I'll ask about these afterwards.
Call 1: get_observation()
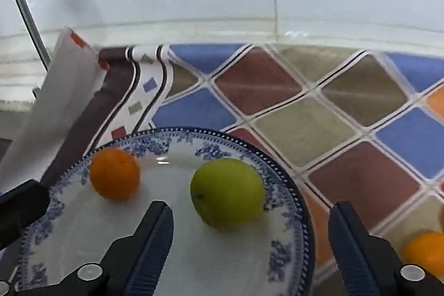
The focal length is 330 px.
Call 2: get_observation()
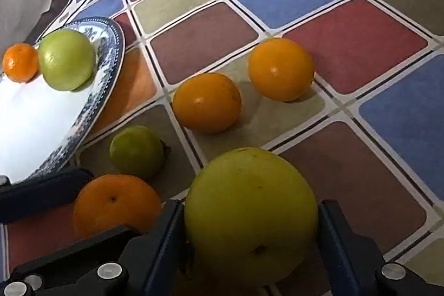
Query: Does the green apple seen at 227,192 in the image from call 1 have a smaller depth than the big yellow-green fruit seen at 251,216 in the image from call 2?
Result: Nope.
